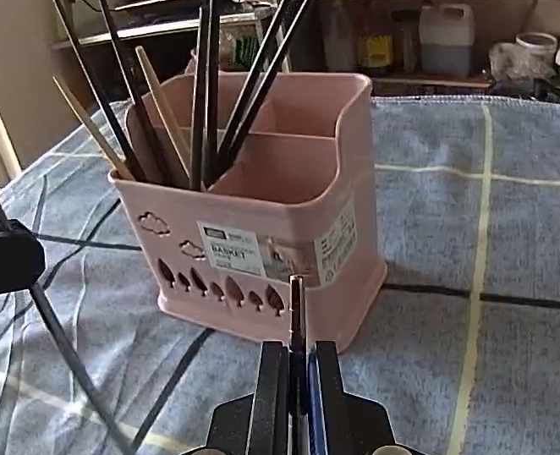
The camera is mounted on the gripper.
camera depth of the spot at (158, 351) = 12.9 inches
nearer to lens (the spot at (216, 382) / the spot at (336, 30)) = the spot at (216, 382)
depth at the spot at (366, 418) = 3.7 inches
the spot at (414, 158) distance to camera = 18.8 inches
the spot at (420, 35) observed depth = 56.1 inches
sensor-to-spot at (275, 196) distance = 12.0 inches
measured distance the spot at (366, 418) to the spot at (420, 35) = 59.7 inches
